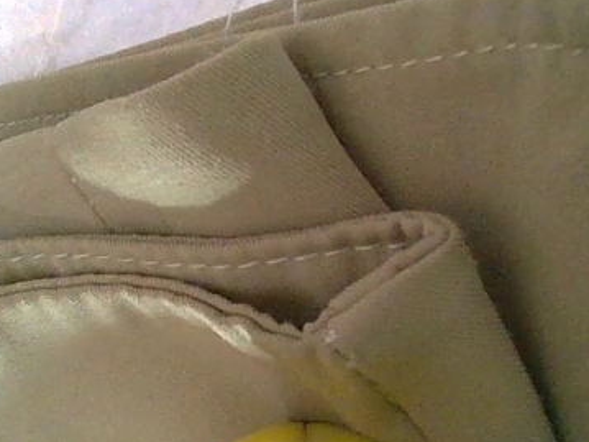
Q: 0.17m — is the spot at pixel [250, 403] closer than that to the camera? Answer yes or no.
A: Yes.
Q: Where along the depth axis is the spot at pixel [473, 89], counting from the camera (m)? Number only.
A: 0.075
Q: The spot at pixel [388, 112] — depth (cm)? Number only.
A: 8.0
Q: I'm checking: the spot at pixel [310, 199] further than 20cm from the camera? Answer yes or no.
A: No.
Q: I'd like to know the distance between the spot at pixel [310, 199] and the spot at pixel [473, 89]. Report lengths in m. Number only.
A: 0.024
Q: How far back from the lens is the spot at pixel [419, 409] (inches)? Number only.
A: 2.9
